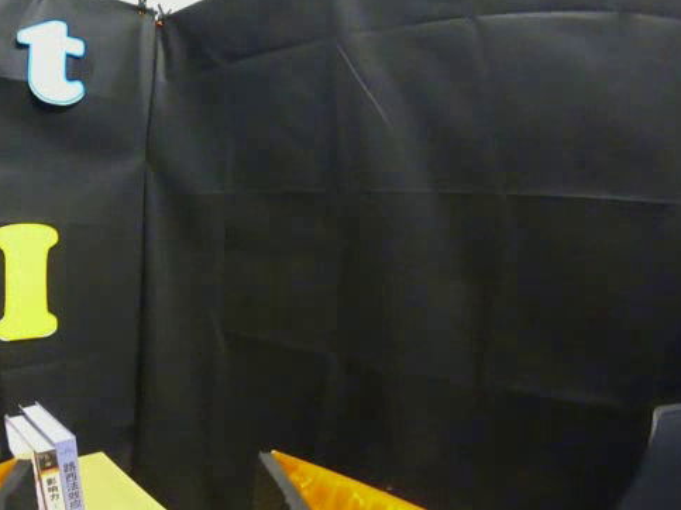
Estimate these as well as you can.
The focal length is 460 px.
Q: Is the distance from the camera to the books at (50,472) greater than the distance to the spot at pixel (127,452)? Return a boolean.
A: False
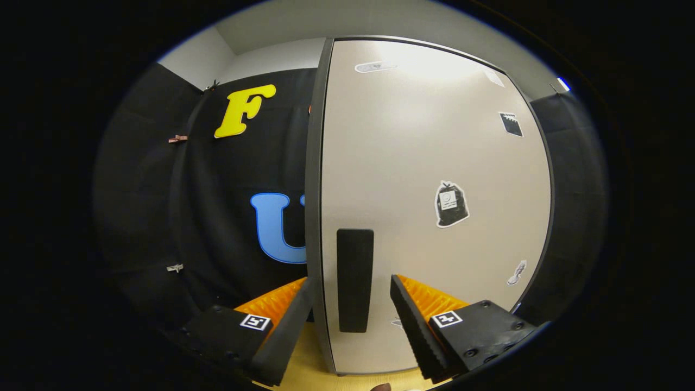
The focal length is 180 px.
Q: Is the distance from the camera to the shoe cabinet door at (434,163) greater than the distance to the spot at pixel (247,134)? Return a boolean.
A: False
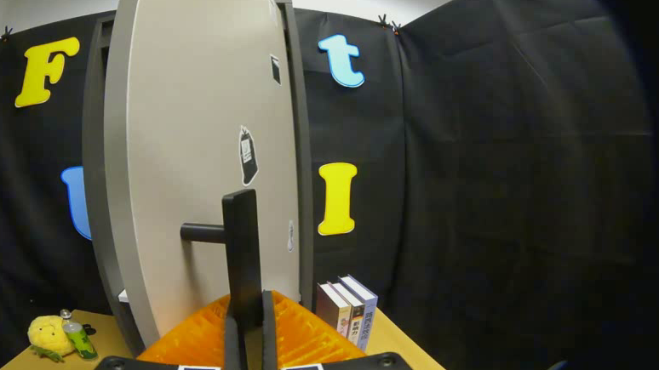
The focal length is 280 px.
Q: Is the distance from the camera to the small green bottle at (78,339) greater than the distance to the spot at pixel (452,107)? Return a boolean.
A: False
